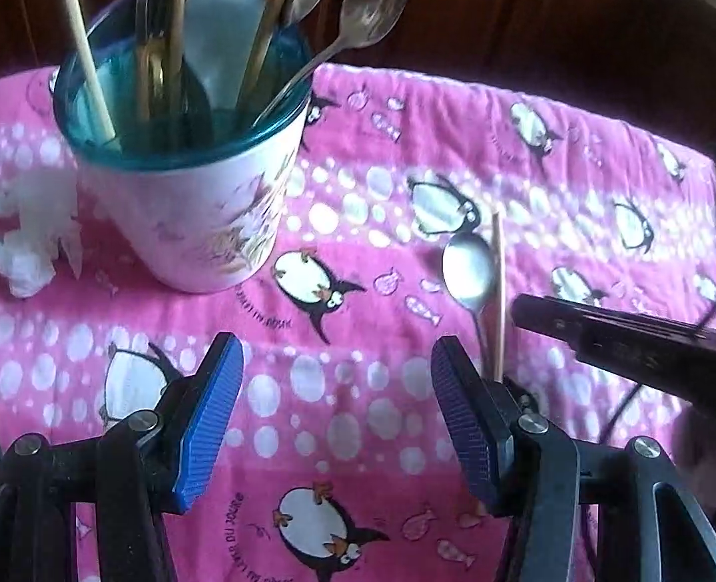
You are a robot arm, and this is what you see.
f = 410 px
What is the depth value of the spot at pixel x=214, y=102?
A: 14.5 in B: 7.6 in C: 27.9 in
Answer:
B
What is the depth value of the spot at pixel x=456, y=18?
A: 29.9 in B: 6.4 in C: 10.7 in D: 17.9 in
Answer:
A
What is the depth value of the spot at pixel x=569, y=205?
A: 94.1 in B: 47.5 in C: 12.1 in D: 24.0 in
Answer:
C
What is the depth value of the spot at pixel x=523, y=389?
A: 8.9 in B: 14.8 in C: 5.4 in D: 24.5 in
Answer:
A
